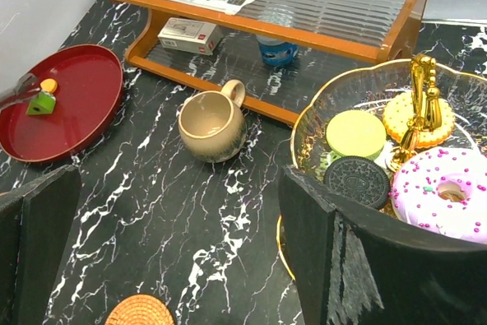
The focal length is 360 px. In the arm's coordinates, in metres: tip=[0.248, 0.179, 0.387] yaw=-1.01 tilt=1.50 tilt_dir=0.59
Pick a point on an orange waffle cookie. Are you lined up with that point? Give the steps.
Orange waffle cookie: at (398, 111)
Spot straight below the gripper: (286, 312)
Error right in the image ≈ 0.131 m
Error up in the image ≈ 0.098 m
Image right, in the arm's axes = (cos(yaw), sin(yaw)) = (cos(-1.01), sin(-1.01)) = (0.532, -0.847)
Image up, in the arm's axes = (-sin(yaw), cos(yaw)) = (0.847, 0.532)
Move = error right × image right + error up × image up = 0.131 × (0.532, -0.847) + 0.098 × (0.847, 0.532) = (0.153, -0.059) m
New position = tip + move = (0.248, 0.179) + (0.153, -0.059) = (0.401, 0.120) m
Distance to move = √(0.153² + (-0.059)²) = 0.164 m
Lined up (within 0.02 m)? 0.164 ≥ 0.02, so no
